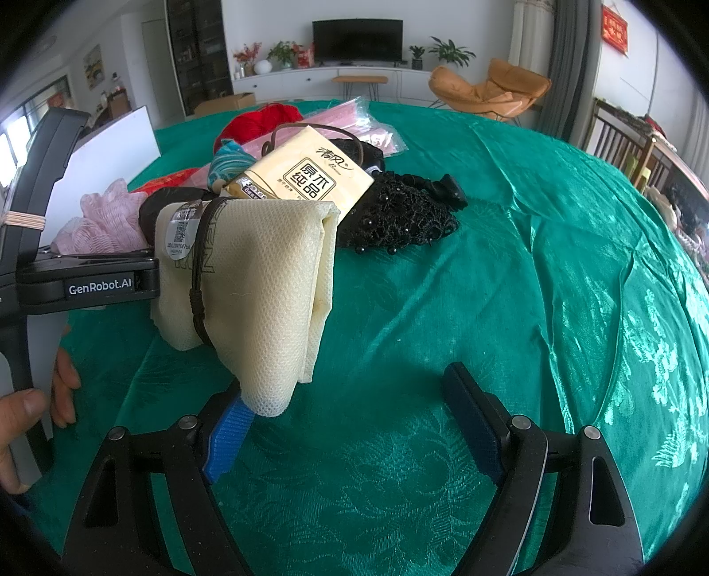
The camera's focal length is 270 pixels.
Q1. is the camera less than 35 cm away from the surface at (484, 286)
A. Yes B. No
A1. A

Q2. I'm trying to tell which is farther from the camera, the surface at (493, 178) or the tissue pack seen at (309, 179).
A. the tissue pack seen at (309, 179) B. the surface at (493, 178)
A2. B

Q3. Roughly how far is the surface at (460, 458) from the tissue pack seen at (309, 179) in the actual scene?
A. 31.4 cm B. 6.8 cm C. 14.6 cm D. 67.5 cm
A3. C

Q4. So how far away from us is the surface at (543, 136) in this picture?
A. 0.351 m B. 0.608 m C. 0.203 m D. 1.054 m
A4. A

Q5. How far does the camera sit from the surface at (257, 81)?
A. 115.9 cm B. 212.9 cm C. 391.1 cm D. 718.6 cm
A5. B

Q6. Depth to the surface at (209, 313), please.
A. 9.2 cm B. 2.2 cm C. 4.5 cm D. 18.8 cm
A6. A

